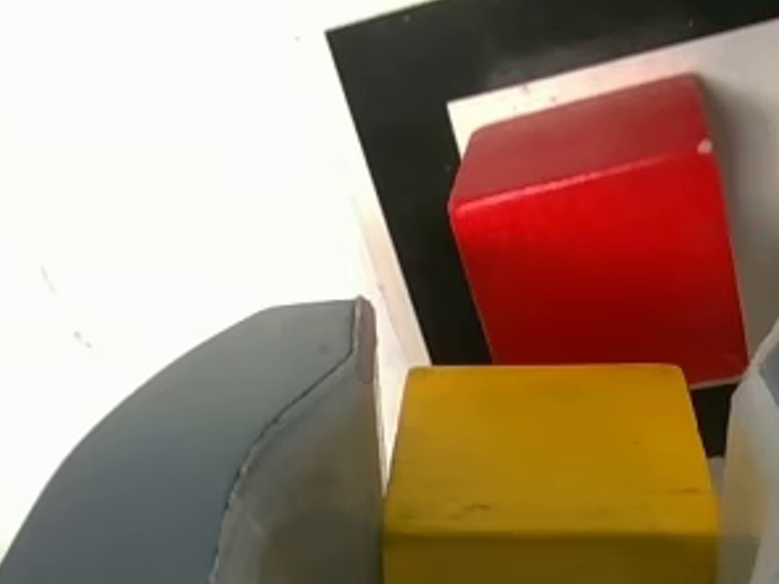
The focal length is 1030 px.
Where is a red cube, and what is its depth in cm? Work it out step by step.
Position in the image: (588, 214)
Edge pixels: (470, 282), (724, 223)
Span in the image = √((724 − 470)² + (282 − 223)²) = 261 px
Actual span ≈ 3.9 cm
Depth = focal length × actual span / span in the image = 1030 × 3.9 / 261 = 15.4 cm
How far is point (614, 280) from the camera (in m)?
0.160
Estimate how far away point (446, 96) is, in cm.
18.8
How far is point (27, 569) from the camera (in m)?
0.082
